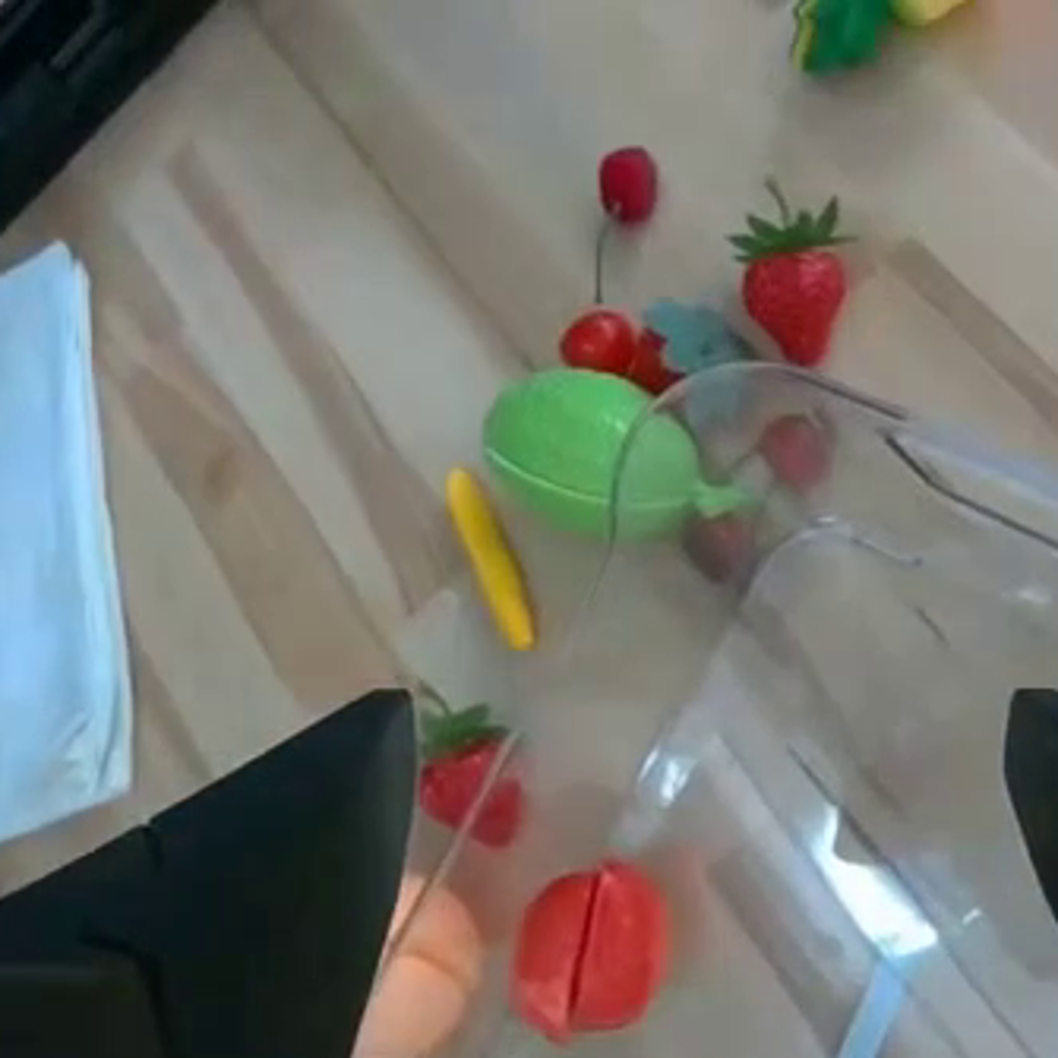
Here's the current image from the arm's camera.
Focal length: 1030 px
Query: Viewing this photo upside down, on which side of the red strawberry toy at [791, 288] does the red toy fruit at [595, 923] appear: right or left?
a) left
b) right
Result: b) right
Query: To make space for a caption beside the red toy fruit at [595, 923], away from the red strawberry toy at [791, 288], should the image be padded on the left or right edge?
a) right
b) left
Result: b) left
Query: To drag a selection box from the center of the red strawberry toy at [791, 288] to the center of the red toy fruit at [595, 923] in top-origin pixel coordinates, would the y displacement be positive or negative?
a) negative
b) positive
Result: b) positive
